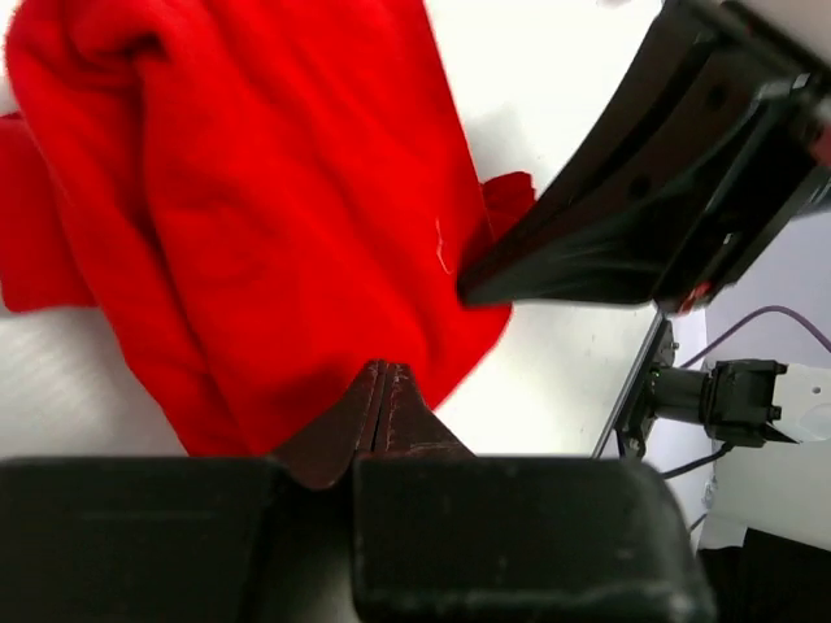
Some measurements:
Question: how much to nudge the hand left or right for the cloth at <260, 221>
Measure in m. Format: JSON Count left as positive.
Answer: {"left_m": 0.038}

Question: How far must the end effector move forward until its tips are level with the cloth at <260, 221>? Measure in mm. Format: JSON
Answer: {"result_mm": 36}

